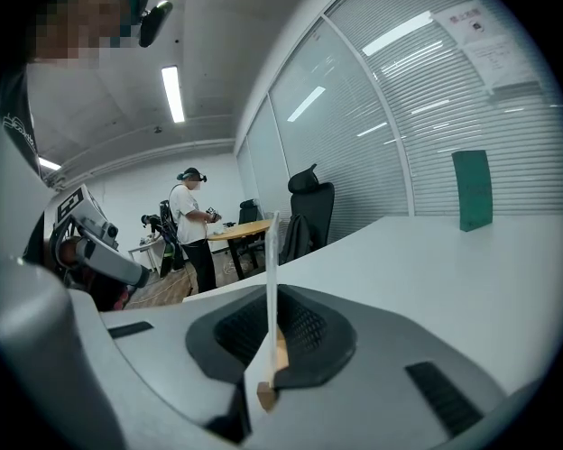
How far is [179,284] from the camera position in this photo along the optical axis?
79.61 inches

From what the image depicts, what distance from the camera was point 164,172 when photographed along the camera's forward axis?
9.152 ft

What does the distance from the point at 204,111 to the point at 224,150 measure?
3.900 ft

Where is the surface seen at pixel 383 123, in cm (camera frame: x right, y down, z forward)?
(57.1, -56.4, 54.4)

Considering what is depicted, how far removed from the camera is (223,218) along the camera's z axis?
3.603m

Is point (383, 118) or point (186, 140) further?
point (186, 140)

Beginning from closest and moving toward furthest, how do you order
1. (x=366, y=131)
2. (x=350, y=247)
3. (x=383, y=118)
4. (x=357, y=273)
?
(x=357, y=273)
(x=350, y=247)
(x=383, y=118)
(x=366, y=131)

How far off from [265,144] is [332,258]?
196.0 centimetres

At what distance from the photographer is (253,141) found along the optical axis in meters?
2.193

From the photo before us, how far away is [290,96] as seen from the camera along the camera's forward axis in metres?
1.083

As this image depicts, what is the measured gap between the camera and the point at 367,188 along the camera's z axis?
0.777m

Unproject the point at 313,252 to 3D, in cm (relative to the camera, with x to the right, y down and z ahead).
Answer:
(11.4, 10.0, 47.6)

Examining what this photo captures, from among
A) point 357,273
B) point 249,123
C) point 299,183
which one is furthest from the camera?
point 249,123

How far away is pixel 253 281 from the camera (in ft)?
1.216

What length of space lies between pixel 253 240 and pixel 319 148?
1.999m

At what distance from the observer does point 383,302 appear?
0.188 metres

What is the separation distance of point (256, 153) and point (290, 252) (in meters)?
1.976

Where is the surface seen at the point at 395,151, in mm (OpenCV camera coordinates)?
(617, -392, 549)

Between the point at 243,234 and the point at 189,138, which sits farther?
the point at 189,138

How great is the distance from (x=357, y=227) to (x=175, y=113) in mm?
3201

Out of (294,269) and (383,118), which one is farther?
(383,118)

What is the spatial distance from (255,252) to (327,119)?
2636mm

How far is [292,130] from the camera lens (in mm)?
1232
